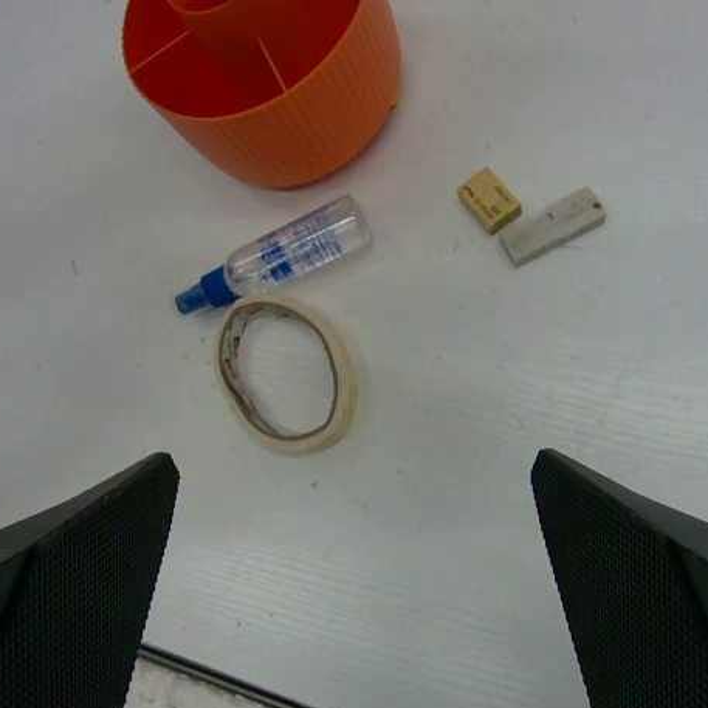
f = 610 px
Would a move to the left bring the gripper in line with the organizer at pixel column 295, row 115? yes
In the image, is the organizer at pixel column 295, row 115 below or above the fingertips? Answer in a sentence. The organizer at pixel column 295, row 115 appears above the fingertips in the image.
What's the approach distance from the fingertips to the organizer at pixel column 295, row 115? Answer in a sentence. The fingertips would draw level with the organizer at pixel column 295, row 115 after a forward move of 22.4 cm.
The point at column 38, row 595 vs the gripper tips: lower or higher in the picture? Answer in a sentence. In the picture, the point at column 38, row 595 appears lower than the gripper tips.
